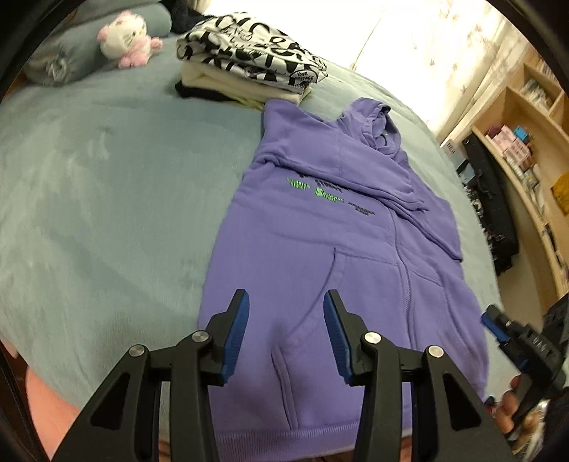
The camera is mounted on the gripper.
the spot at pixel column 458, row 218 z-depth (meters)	0.50
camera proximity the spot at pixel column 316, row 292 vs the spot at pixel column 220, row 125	spot at pixel column 316, row 292
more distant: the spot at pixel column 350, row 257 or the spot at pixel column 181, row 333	spot at pixel column 350, row 257
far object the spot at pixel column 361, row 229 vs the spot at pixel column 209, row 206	spot at pixel column 361, row 229
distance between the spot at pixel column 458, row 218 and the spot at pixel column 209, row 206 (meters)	0.67
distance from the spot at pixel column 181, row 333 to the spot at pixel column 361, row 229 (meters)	0.25
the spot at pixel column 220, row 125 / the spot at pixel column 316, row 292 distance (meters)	0.29
